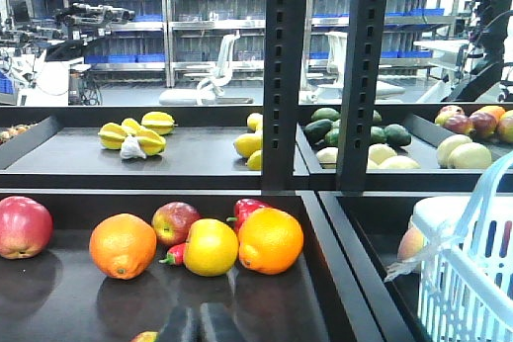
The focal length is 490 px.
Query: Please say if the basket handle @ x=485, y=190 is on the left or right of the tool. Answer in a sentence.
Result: For the basket handle @ x=485, y=190, it's right.
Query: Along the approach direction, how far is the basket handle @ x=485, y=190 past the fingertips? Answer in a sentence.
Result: The basket handle @ x=485, y=190 is 282 millimeters ahead.
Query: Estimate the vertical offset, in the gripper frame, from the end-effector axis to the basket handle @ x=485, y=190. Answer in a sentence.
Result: Move 58 millimeters down.
